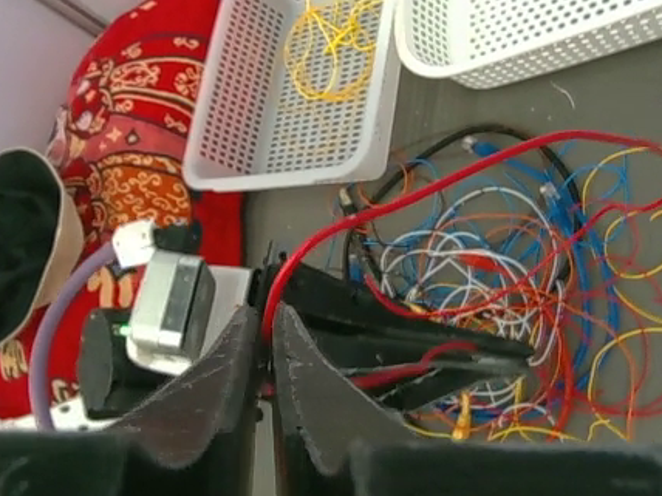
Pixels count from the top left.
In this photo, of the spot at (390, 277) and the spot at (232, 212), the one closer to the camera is the spot at (390, 277).
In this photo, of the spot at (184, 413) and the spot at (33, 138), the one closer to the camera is the spot at (184, 413).
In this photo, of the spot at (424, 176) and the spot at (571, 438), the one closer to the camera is the spot at (571, 438).
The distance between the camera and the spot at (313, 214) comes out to 739 mm.
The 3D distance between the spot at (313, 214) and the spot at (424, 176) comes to 146 mm.
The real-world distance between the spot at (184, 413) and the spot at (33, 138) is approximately 961 mm.
